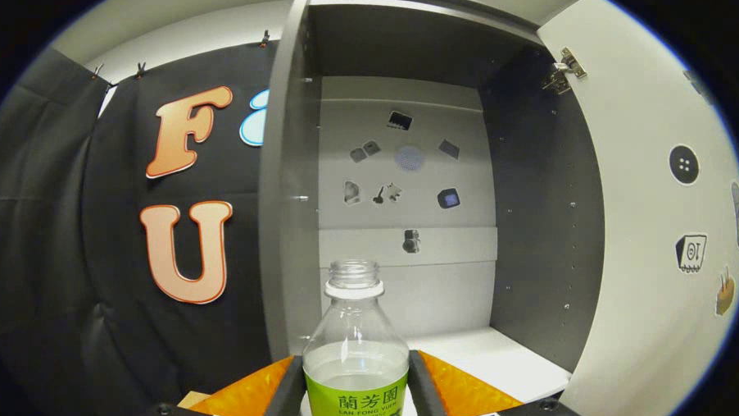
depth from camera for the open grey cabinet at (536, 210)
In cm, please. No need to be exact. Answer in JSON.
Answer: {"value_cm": 37}
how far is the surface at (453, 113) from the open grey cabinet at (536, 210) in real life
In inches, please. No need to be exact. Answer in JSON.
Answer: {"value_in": 12}
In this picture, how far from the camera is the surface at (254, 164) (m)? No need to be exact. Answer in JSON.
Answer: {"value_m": 0.64}
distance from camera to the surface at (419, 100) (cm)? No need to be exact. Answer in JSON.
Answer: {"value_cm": 52}
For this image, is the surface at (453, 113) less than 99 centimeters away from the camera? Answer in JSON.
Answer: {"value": true}
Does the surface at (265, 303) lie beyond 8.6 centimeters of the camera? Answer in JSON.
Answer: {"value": true}
